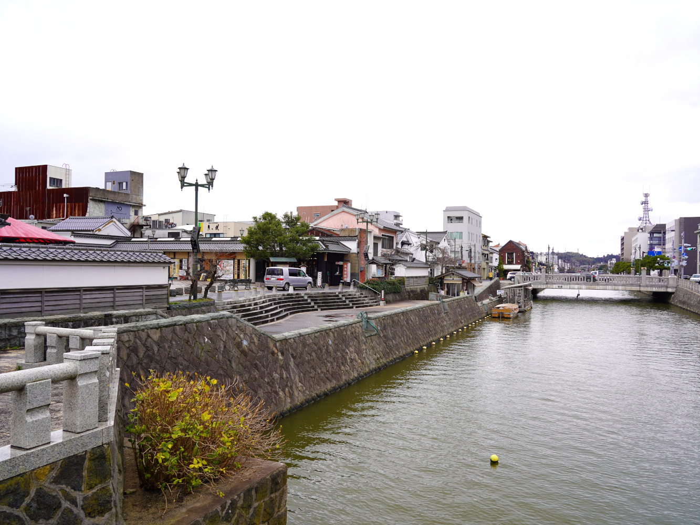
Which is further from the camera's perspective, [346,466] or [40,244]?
[40,244]

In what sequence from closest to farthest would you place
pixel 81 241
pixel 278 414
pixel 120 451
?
pixel 120 451, pixel 278 414, pixel 81 241

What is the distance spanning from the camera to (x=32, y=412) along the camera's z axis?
4733mm

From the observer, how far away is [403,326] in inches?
1071

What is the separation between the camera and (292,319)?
2455cm

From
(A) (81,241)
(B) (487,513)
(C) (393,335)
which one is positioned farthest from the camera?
(A) (81,241)

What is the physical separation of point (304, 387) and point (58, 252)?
905cm

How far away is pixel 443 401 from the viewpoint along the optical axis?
1698cm

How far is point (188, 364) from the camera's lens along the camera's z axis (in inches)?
461

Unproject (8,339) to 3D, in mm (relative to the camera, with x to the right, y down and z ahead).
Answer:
(-8539, 1942, 11497)

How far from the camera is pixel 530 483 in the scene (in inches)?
422

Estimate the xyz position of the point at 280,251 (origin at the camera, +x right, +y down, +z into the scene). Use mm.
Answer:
(-5993, -918, 38993)

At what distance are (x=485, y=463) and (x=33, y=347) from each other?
10549mm

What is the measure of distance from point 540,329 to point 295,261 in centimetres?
2155

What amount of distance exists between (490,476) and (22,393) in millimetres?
10124

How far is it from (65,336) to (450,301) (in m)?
33.8

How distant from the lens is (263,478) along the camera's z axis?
7593 millimetres

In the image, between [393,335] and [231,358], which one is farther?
[393,335]

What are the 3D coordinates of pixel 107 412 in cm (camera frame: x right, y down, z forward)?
(-299, 186, 566)

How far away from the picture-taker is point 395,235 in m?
57.6

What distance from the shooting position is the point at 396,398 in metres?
17.4

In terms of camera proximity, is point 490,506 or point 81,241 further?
point 81,241

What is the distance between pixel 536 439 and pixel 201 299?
1429 cm
